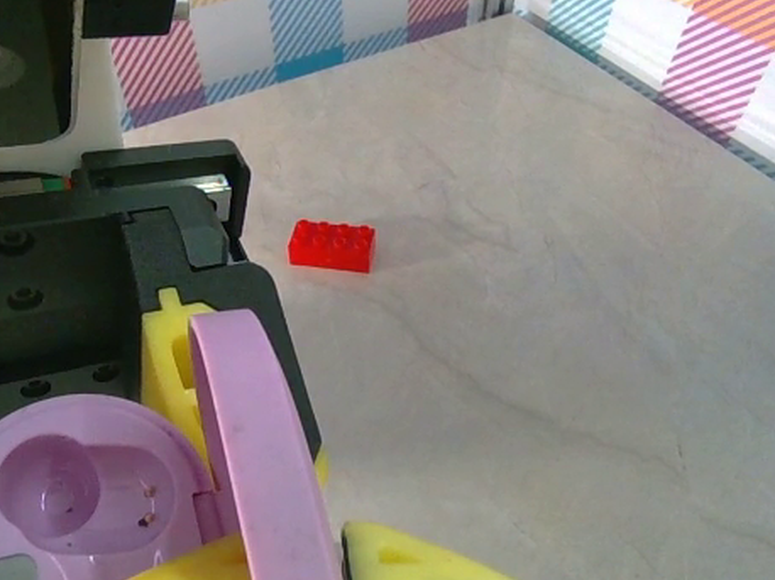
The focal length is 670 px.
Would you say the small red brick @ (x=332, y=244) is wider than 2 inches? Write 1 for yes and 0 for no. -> 0
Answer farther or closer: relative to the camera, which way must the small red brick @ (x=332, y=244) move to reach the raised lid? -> closer
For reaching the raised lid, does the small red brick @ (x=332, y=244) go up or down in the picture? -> down
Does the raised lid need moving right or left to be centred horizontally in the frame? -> right
